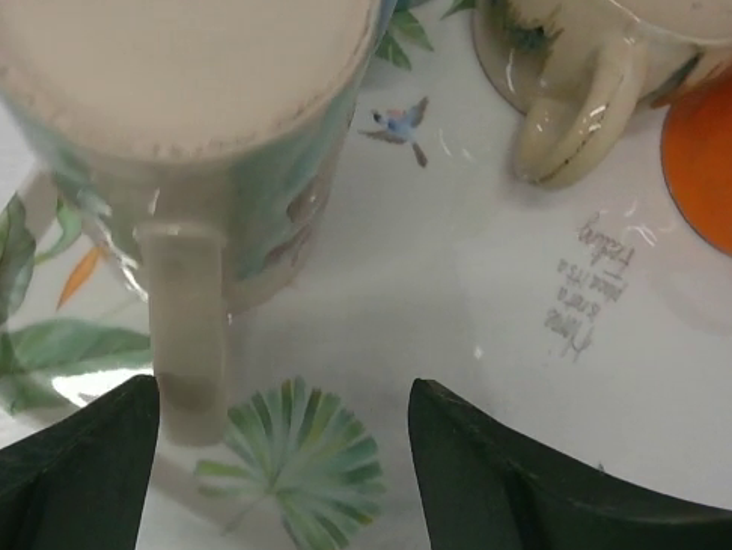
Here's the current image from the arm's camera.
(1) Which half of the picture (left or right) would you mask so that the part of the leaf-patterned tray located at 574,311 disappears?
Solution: right
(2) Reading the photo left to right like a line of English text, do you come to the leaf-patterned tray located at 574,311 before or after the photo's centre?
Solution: after
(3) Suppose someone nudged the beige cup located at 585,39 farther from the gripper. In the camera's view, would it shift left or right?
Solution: right
